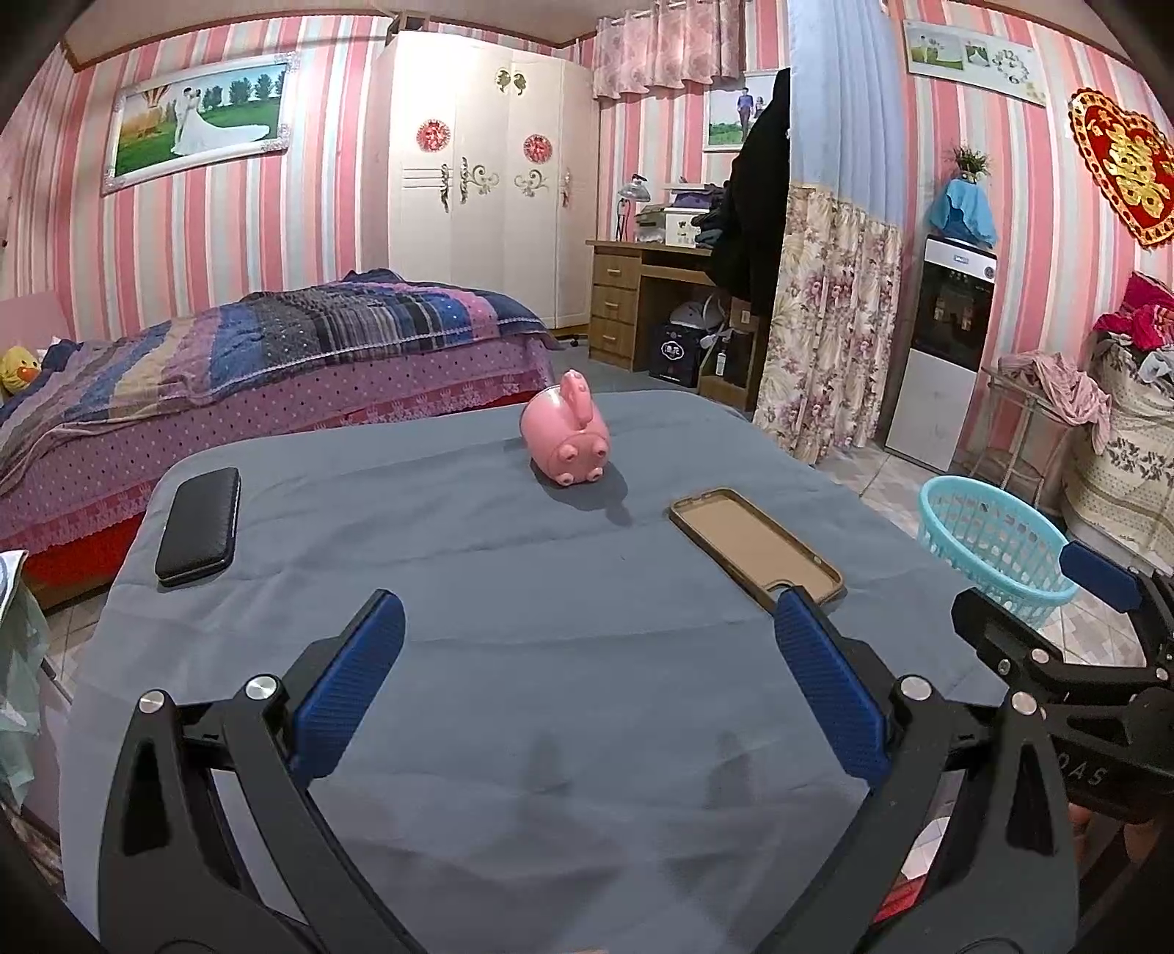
Quick one: in the image, is the pink pig right of the tan phone case at pixel (748, 544) or left of it?
A) left B) right
A)
Is the pink pig broader than 5 cm?
A) No B) Yes
B)
